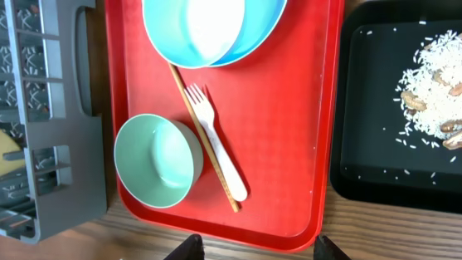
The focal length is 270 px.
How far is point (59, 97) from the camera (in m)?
0.349
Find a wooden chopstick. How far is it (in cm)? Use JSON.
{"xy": [204, 138], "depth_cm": 34.7}
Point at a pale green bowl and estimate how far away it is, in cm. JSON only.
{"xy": [158, 154], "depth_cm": 38.2}
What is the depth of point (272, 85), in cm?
31.4
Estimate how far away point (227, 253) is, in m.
0.381
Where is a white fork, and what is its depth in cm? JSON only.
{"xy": [202, 107], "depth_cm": 34.1}
